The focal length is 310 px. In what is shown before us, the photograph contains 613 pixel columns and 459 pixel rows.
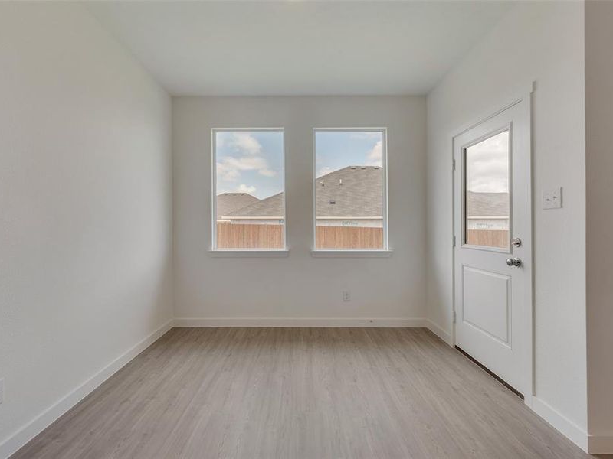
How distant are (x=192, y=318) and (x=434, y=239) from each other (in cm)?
291

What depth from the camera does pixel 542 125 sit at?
1920mm

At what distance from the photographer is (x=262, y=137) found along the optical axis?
3.72 metres

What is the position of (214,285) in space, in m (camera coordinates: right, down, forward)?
(-1.09, 0.66, 3.64)

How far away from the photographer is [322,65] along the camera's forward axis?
293 centimetres

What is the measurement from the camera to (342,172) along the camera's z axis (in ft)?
12.2

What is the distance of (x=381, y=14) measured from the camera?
88.9 inches

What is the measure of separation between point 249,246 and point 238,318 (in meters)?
0.85

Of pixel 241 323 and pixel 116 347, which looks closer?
pixel 116 347

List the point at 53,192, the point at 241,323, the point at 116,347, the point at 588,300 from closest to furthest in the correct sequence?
the point at 588,300, the point at 53,192, the point at 116,347, the point at 241,323

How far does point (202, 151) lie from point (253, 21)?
169cm

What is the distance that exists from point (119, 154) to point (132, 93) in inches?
24.6

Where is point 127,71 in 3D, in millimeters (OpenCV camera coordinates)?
(-1567, -1384, 2710)

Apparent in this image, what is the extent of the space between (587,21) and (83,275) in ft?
11.0

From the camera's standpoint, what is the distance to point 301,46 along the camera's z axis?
262 centimetres

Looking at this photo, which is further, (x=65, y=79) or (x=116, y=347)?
(x=116, y=347)

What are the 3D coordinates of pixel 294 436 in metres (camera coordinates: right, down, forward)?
(-0.07, 1.17, 1.76)

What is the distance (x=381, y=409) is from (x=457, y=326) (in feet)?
4.56

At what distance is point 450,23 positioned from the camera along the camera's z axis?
7.74 ft

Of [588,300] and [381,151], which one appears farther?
[381,151]

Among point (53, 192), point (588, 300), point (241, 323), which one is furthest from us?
point (241, 323)

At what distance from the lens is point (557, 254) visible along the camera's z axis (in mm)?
1802

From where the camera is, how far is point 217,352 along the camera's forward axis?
2919mm
